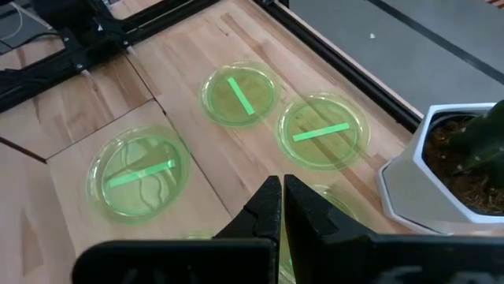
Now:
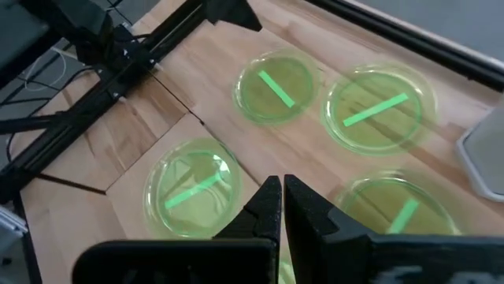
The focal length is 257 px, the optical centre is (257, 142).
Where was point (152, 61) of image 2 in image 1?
[126, 43]
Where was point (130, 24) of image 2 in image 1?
[109, 2]
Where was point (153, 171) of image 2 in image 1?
[106, 147]
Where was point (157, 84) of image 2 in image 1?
[126, 67]
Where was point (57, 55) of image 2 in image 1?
[14, 11]
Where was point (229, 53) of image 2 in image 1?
[204, 54]
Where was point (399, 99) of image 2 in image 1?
[342, 127]
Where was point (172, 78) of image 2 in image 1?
[142, 64]
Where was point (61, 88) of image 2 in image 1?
[16, 46]
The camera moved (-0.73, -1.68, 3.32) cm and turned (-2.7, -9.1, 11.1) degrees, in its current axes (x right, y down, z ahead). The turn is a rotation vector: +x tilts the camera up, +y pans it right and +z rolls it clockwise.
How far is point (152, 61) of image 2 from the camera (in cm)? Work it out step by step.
Match in image 1: (126, 43)
Lens distortion: small
Corrected for the turn = (126, 43) rotated by (2.7, 9.1, -11.1) degrees = (156, 58)
Disparity in x = 156 − 152 = 4 px, too small to triangulate
Estimated depth ≈ 56.9 cm
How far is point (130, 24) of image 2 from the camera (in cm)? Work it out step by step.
Match in image 1: (109, 2)
Lens distortion: small
Corrected for the turn = (109, 2) rotated by (2.7, 9.1, -11.1) degrees = (133, 24)
Disparity in x = 133 − 130 = 3 px, too small to triangulate
Estimated depth ≈ 68.1 cm
